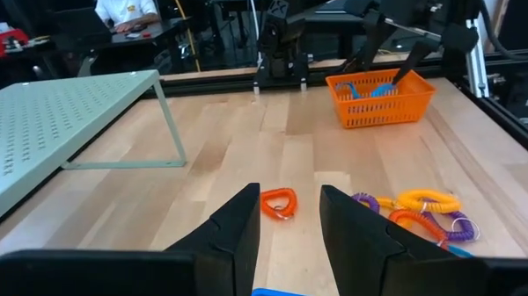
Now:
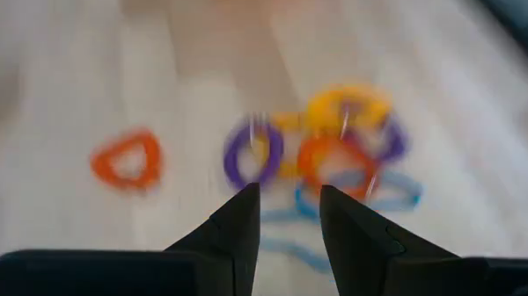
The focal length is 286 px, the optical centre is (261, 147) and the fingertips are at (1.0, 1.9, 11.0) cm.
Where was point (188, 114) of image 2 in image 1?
[318, 186]
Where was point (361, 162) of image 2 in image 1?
[434, 234]
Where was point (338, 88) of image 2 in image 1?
[421, 189]
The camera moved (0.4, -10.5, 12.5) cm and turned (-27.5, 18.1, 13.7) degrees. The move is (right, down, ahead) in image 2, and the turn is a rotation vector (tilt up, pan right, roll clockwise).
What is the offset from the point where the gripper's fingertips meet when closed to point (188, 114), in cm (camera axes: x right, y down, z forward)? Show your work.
Match in image 1: (318, 186)
Lens distortion: small
Corrected for the turn = (318, 186) rotated by (27.5, -18.1, -13.7) degrees = (217, 41)
Disparity in y = 41 - 114 = -73 px
Pixels from centre = 41 - 147 = -106 px
Depth = (focal length × move down - pixels from centre × move ahead) / disparity = (286 × (-10.5) - (-106) × 12.5) / (-73) = (-3003 - (-1325)) / (-73) = -1678 / (-73) = 23.0 cm
Right of the camera = (x - centre x) × depth / focal length = (188 - 261) × 23.0 / 286 = -5.9 cm
Down from the camera = (y - centre y) × depth / focal length = (114 - 147) × 23.0 / 286 = -2.7 cm
From the fingertips = (right, down, depth) - fingertips = (-5.9, -2.7, 23.0) - (1.0, 1.9, 11.0) = (-6.9, -4.6, 12.0) cm
Between the fingers? no
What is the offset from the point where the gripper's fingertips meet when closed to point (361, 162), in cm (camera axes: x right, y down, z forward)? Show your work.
Match in image 1: (434, 234)
Lens distortion: small
Corrected for the turn = (434, 234) rotated by (27.5, -18.1, -13.7) degrees = (325, 63)
Disparity in y = 63 - 162 = -99 px
Pixels from centre = 63 - 147 = -84 px
Depth = (focal length × move down - pixels from centre × move ahead) / disparity = (286 × (-10.5) - (-84) × 12.5) / (-99) = (-3003 - (-1050)) / (-99) = -1953 / (-99) = 19.7 cm
Right of the camera = (x - centre x) × depth / focal length = (361 - 261) × 19.7 / 286 = 6.9 cm
Down from the camera = (y - centre y) × depth / focal length = (162 - 147) × 19.7 / 286 = 1.0 cm
From the fingertips = (right, down, depth) - fingertips = (6.9, 1.0, 19.7) - (1.0, 1.9, 11.0) = (5.9, -0.9, 8.7) cm
Between the fingers? no
